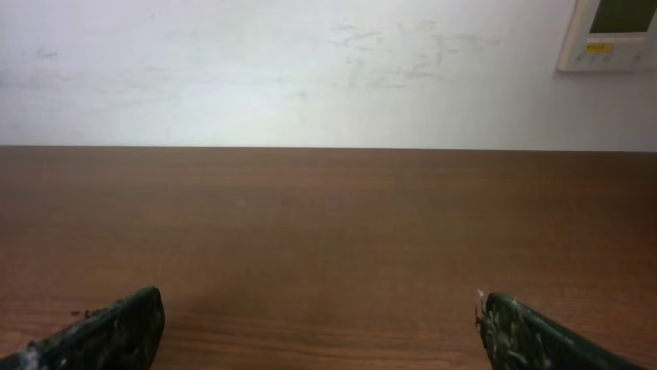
what is distance of the point at [187, 303] to the camera
314 mm
How much further away from here is the point at [137, 198] than the point at [537, 301]?
174 mm
Say which is more distant from the camera: the point at [121, 42] or the point at [38, 253].
the point at [121, 42]
Distance of the point at [336, 160] from the lens?
581 mm
How far off is the point at [336, 160] from the point at [137, 198]?
315 mm
